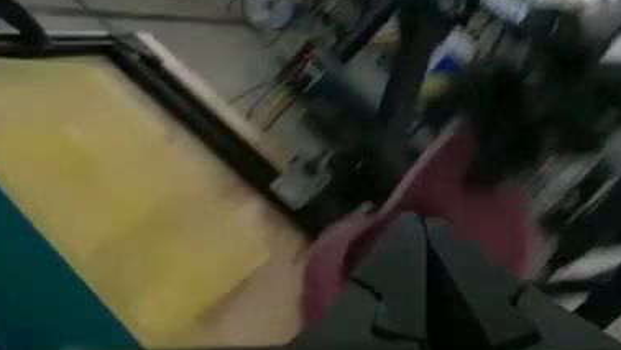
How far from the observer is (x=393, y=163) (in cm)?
68.6

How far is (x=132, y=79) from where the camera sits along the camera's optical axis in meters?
0.629

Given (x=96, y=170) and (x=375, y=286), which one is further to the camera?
(x=96, y=170)

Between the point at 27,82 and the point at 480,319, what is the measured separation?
0.523 meters

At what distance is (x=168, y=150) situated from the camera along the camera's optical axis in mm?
570

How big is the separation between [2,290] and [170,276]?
117 mm

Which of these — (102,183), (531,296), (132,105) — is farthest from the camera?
(132,105)

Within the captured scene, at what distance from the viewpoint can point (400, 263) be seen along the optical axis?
3.18 inches

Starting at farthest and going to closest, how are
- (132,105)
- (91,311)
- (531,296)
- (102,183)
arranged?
1. (132,105)
2. (102,183)
3. (91,311)
4. (531,296)

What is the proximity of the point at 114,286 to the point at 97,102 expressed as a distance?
0.741 ft

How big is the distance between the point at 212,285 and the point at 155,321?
0.235 feet

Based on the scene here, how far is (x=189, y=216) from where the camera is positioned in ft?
1.680

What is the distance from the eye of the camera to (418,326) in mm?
63

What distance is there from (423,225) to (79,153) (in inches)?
17.34

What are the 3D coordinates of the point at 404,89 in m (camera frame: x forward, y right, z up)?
(0.681, 0.124, 0.111)

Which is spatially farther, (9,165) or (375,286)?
(9,165)

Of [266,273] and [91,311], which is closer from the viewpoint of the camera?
[91,311]

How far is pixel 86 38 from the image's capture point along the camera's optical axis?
629 millimetres

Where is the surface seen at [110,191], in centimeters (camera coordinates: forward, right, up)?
(47.0, -16.5, -1.3)

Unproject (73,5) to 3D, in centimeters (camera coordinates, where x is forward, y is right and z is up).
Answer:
(242.5, -102.7, 74.2)

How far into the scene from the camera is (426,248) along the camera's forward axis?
87 mm

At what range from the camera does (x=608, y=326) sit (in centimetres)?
67.0

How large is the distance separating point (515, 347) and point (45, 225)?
1.312ft
